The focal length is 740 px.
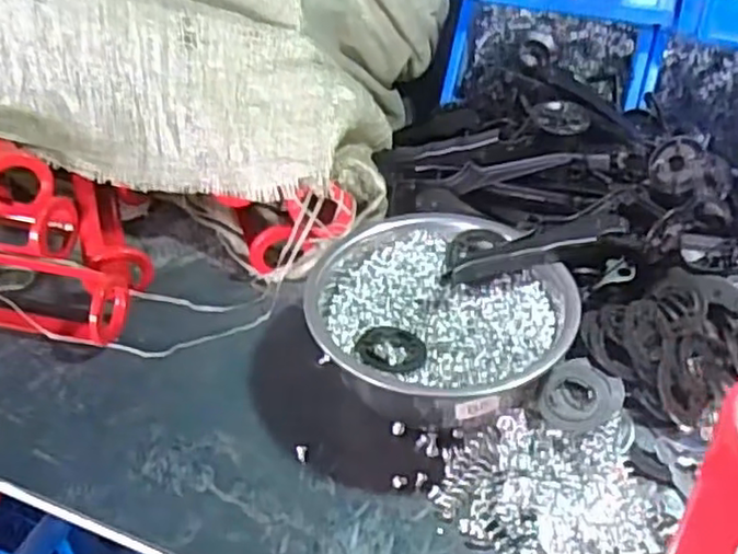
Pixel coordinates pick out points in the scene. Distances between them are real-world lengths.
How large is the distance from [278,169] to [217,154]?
0.066m

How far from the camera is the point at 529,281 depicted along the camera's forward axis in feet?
1.799

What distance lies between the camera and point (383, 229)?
598mm

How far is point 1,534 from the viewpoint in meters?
0.647

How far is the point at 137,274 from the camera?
604 millimetres

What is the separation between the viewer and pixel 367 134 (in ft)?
2.039

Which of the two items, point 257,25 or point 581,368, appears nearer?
point 581,368

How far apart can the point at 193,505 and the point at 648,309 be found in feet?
1.104

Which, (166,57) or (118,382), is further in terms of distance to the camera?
(166,57)

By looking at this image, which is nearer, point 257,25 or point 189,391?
point 189,391

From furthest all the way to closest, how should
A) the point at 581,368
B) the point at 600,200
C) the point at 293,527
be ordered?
1. the point at 600,200
2. the point at 581,368
3. the point at 293,527

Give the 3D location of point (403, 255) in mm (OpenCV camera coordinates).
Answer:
(27, -17, 576)

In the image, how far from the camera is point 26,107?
2.009 ft

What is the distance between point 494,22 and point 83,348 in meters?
0.556

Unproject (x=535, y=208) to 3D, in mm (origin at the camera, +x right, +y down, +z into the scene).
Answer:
(132, -54, 582)

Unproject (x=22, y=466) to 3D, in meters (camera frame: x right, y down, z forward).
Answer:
(-0.226, 0.124, 0.480)

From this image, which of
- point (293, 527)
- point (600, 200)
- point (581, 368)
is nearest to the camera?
point (293, 527)

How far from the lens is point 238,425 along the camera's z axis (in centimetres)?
51.4

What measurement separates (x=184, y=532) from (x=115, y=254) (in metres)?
0.231

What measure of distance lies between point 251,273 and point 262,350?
9.2 cm

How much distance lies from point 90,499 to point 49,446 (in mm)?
55

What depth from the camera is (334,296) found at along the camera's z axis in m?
0.549

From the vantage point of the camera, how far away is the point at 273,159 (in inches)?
23.07
